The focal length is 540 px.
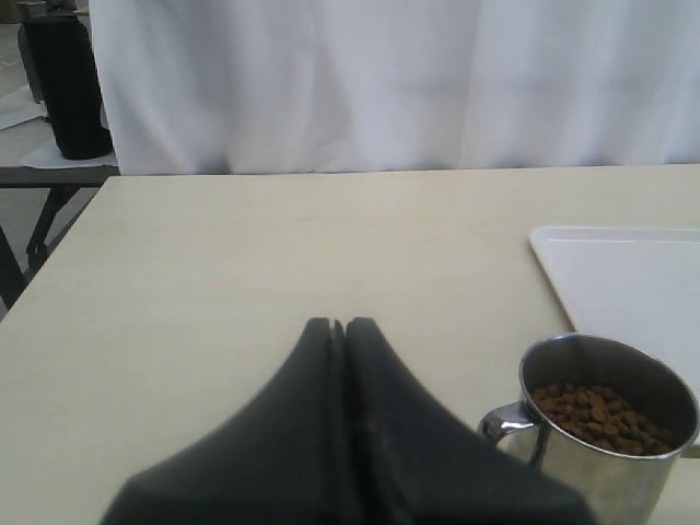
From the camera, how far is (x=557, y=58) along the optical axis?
0.605 m

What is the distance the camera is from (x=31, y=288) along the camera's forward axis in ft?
1.512

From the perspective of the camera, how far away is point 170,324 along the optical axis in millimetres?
420

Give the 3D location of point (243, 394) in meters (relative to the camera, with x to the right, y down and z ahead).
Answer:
(-0.070, 0.104, 0.359)

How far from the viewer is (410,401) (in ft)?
0.268

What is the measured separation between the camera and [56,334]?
1.348 feet

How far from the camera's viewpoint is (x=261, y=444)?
0.217ft

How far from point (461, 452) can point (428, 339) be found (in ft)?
1.134

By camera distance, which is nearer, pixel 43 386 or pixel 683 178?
pixel 43 386

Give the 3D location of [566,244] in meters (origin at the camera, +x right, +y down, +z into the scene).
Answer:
(0.210, 0.006, 0.520)

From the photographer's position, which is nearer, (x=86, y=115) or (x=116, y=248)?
(x=116, y=248)

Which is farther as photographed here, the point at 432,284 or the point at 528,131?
the point at 528,131

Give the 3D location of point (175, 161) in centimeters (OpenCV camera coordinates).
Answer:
(-20.7, -9.2, 65.0)

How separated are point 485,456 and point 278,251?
17.83 inches

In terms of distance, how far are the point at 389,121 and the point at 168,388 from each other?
39.9 cm

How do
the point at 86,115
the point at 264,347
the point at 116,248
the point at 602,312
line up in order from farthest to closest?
the point at 86,115 → the point at 116,248 → the point at 602,312 → the point at 264,347

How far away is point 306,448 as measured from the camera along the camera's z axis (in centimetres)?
6.5

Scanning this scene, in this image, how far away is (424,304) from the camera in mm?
442

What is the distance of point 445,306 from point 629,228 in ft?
0.773

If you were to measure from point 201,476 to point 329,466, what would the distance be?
0.014 metres

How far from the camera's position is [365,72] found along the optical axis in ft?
1.975

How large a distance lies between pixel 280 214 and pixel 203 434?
28.1 cm

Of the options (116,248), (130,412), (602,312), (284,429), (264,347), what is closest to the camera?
(284,429)
